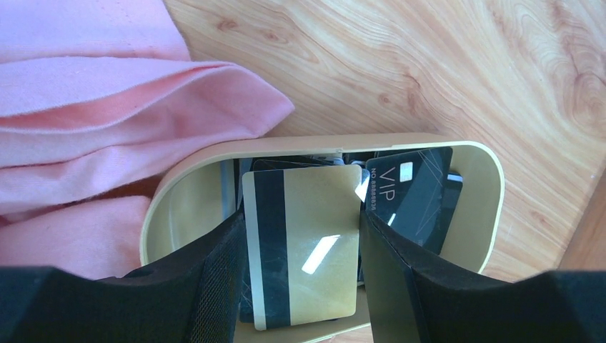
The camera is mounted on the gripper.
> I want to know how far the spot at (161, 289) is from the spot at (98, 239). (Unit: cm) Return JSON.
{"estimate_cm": 7.8}
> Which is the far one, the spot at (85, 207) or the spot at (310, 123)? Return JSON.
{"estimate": "spot at (310, 123)"}
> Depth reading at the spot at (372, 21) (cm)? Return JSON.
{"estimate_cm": 16.8}
